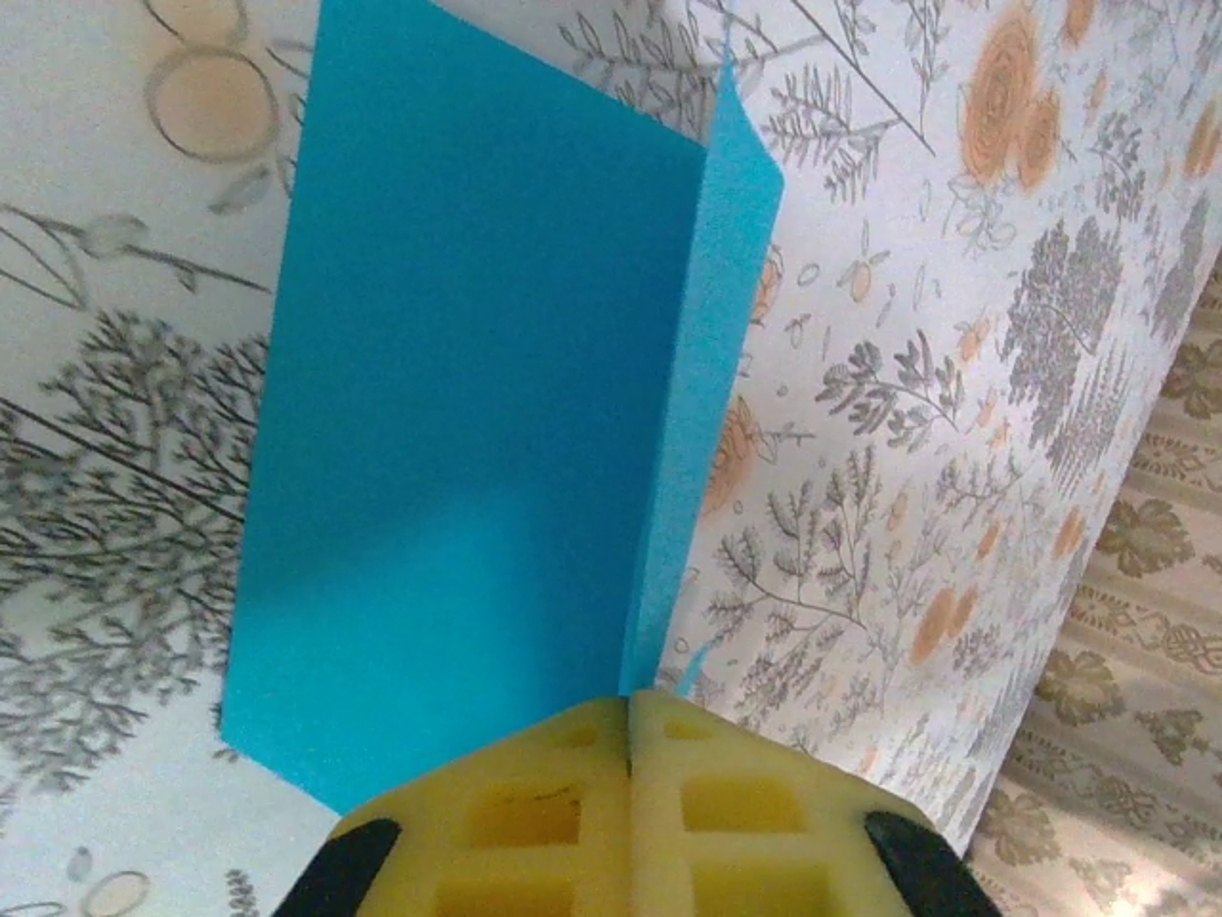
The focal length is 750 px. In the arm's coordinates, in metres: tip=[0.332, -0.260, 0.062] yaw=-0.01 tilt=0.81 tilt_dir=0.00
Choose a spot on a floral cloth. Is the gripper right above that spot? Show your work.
Floral cloth: pixel (999, 224)
Going straight down, the gripper lands at: (557, 680)
Offset right in the image ~ 0.215 m
Offset up in the image ~ 0.034 m
Image right, in the arm's axes = (cos(yaw), sin(yaw)) = (cos(-0.01), sin(-0.01)) = (1.000, -0.010)
Image up, in the arm's axes = (-sin(yaw), cos(yaw)) = (0.010, 1.000)
Move = offset right * image right + offset up * image up = 0.215 * (1.000, -0.010) + 0.034 * (0.010, 1.000) = (0.215, 0.032) m
Target = tip + move = (0.332, -0.260) + (0.215, 0.032) = (0.547, -0.228) m
Distance to move = sqrt(0.215**2 + 0.032**2) = 0.217 m
Lined up (within 0.02 m)? 0.217 >= 0.02, so no
